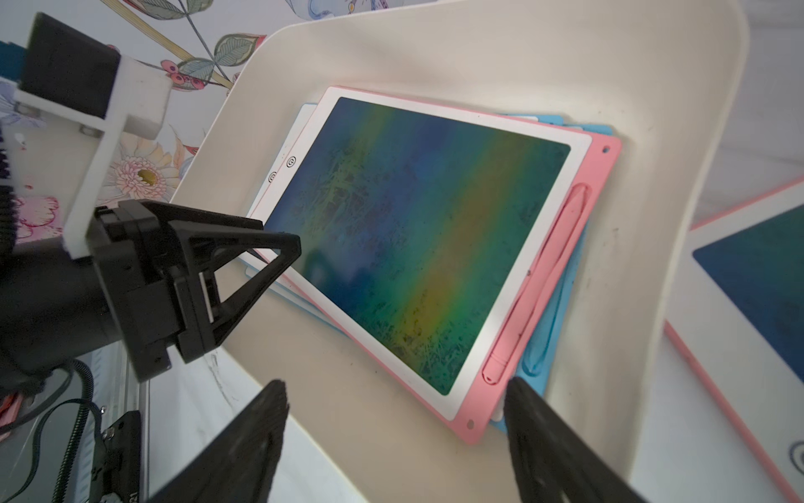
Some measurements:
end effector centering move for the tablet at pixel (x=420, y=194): Right: 2 cm; up: 3 cm
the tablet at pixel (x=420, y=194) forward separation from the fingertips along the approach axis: 13 cm
